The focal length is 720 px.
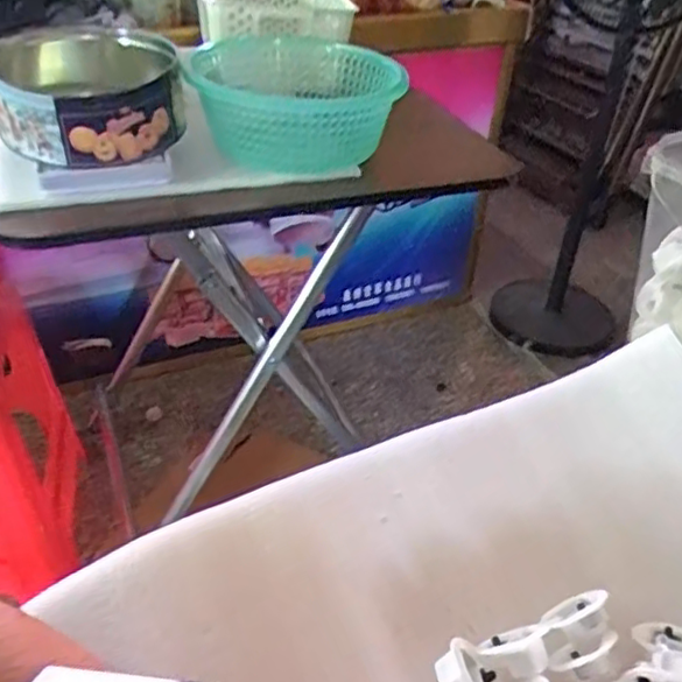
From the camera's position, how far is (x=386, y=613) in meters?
0.332

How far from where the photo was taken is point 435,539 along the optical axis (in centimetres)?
35.5

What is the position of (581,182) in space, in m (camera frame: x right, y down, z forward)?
(0.725, -0.479, 2.158)

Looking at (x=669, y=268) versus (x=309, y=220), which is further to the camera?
(x=309, y=220)

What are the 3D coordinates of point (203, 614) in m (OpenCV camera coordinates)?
(-0.063, 0.126, 0.329)

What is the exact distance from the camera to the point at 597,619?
31.1cm

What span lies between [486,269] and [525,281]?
11.6 centimetres

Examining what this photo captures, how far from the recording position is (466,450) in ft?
1.220

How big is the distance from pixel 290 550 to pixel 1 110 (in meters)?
0.557

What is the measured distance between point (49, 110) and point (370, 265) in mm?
1054

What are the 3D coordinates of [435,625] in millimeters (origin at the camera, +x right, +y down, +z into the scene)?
(44, 132, 329)

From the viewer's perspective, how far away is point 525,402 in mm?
388

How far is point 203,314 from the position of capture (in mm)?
1511

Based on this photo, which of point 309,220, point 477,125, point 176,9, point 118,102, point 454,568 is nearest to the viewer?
point 454,568

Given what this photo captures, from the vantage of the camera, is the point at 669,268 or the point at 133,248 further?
the point at 133,248

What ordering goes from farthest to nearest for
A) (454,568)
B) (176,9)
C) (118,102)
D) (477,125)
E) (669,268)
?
1. (477,125)
2. (176,9)
3. (118,102)
4. (669,268)
5. (454,568)

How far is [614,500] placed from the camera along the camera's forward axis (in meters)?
0.357

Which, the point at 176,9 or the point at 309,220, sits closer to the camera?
the point at 176,9

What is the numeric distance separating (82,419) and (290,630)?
1.160 m

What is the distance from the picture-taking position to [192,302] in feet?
4.794

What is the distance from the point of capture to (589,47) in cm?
226.9
